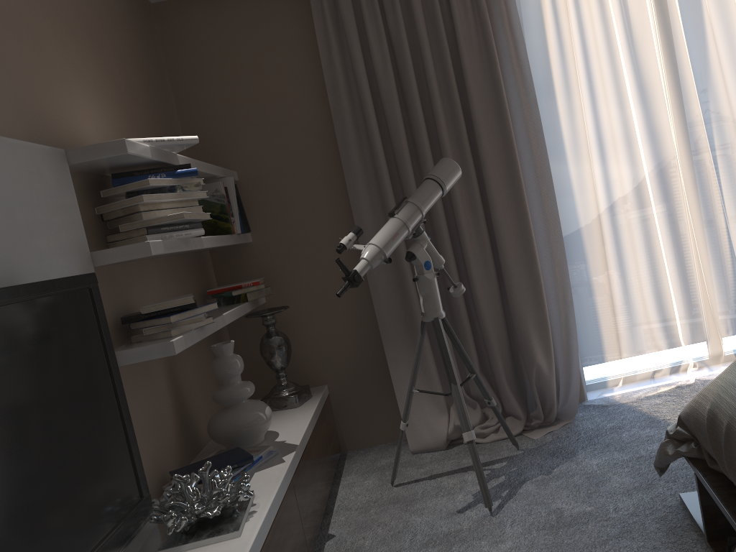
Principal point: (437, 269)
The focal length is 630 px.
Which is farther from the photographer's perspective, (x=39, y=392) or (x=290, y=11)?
(x=290, y=11)

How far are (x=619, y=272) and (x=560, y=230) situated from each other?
17.0 inches

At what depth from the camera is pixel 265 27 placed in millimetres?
3252

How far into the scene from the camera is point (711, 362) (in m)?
3.41

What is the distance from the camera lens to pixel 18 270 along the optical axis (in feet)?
5.29

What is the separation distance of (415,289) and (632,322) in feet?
3.96

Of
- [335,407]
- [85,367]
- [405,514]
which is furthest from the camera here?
[335,407]

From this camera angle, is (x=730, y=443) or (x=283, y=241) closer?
(x=730, y=443)

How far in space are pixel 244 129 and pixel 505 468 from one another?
2.13m

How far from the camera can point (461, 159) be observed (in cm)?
323

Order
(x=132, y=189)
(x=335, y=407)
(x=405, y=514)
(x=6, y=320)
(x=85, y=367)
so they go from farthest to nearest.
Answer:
(x=335, y=407) → (x=405, y=514) → (x=132, y=189) → (x=85, y=367) → (x=6, y=320)

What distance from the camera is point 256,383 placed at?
3389mm

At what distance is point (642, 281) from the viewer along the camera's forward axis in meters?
3.42

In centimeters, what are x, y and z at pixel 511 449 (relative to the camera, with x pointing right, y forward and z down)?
(35, 302, 86)

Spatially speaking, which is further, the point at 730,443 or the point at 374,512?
the point at 374,512

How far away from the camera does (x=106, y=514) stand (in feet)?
5.03

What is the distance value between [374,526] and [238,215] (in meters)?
1.56

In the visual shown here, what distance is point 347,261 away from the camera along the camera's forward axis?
337 cm

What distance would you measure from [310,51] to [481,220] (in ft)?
4.08

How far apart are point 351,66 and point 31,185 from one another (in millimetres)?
1821

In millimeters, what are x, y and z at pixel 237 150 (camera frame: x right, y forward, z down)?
(-1041, 3292, -620)

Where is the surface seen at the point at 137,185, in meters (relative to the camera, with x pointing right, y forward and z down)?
(-1.01, 2.12, -0.28)

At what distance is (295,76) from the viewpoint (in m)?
3.28
